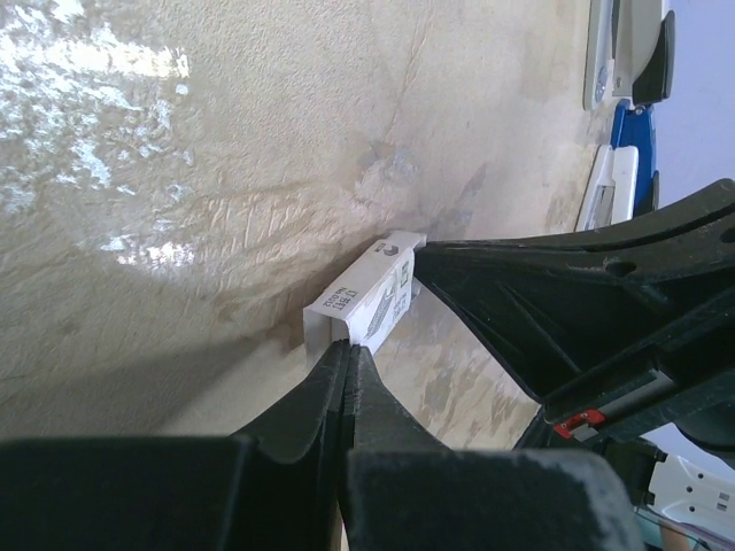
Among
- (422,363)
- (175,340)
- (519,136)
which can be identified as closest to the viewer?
(175,340)

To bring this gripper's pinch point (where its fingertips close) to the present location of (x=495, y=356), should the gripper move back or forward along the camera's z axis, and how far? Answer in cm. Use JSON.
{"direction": "forward", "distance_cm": 4.2}

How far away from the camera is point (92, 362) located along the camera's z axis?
108 millimetres

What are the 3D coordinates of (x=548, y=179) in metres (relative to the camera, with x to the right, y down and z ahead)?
(0.139, -0.080, 0.358)

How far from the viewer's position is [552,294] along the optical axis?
17.2 centimetres

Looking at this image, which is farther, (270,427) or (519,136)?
(519,136)

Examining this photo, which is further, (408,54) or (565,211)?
(565,211)

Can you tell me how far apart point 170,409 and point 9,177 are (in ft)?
0.24

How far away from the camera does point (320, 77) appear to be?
0.14 meters

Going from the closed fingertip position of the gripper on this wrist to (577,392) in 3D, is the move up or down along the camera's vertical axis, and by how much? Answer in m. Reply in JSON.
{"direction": "down", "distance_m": 0.020}

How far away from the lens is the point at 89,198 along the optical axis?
0.10 meters

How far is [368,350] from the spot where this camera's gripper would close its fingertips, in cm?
1.5

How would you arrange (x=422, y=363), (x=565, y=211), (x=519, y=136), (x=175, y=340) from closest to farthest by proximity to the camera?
1. (x=175, y=340)
2. (x=422, y=363)
3. (x=519, y=136)
4. (x=565, y=211)

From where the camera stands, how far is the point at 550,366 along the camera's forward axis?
0.18m

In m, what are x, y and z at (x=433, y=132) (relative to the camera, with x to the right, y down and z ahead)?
(0.027, -0.067, 0.204)

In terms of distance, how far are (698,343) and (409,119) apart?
135 mm

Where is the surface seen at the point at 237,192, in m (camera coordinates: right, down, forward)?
(-0.040, -0.025, 0.128)

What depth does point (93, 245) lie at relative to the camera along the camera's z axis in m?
0.10

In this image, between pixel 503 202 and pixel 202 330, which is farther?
pixel 503 202

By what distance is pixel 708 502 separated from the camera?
0.44m

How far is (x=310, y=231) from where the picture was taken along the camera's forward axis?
6.16 inches

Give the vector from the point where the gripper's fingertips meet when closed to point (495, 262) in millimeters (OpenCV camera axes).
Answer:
(55, -31, 27)

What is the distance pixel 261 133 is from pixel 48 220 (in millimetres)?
59

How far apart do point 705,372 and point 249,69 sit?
17.3 centimetres

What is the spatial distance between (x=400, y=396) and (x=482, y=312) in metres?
0.08

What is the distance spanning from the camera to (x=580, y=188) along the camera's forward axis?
0.45 meters
